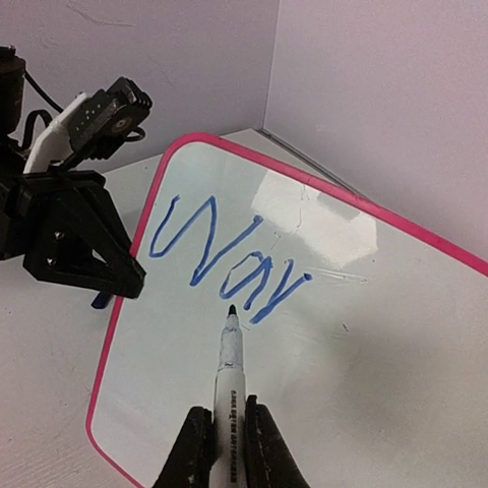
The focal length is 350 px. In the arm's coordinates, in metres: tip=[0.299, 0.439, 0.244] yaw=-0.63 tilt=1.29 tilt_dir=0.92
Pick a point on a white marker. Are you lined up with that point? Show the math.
White marker: at (228, 472)
Where the gripper would land if lowered vertically: (234, 419)
Gap right in the image ≈ -0.004 m
Gap up in the image ≈ -0.019 m
Image right, in the arm's axes = (cos(yaw), sin(yaw)) = (cos(-0.63), sin(-0.63)) = (0.808, -0.589)
Image up, in the arm's axes = (-sin(yaw), cos(yaw)) = (0.589, 0.808)
Move = gap right × image right + gap up × image up = -0.004 × (0.808, -0.589) + (-0.019) × (0.589, 0.808) = (-0.014, -0.013) m
Goal = tip + move = (0.299, 0.439) + (-0.014, -0.013) = (0.285, 0.426) m
Distance to move = √((-0.014)² + (-0.013)²) = 0.019 m
Lined up (within 0.02 m)? 0.019 < 0.02, so yes
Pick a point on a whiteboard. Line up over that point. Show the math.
Whiteboard: at (402, 361)
Where the gripper would land if lowered vertically: (234, 419)
Gap right in the image ≈ 0.087 m
Gap up in the image ≈ 0.037 m
Image right, in the arm's axes = (cos(yaw), sin(yaw)) = (cos(-0.63), sin(-0.63)) = (0.808, -0.589)
Image up, in the arm's axes = (-sin(yaw), cos(yaw)) = (0.589, 0.808)
Move = gap right × image right + gap up × image up = 0.087 × (0.808, -0.589) + 0.037 × (0.589, 0.808) = (0.092, -0.021) m
Goal = tip + move = (0.299, 0.439) + (0.092, -0.021) = (0.391, 0.418) m
Distance to move = √(0.092² + (-0.021)²) = 0.094 m
Lined up already (within 0.02 m)? 0.094 ≥ 0.02, so no
